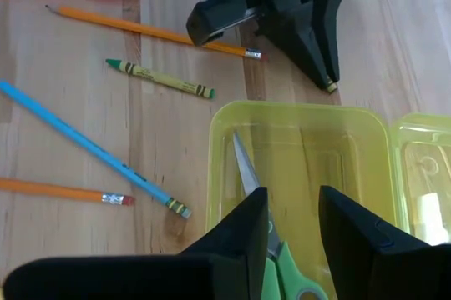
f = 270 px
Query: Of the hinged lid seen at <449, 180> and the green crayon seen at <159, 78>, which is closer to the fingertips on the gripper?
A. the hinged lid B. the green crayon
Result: B
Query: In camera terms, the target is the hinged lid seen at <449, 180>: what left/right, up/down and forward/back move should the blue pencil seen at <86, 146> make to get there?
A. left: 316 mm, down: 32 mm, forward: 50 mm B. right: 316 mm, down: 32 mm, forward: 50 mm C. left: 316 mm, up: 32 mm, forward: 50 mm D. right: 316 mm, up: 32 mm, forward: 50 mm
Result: B
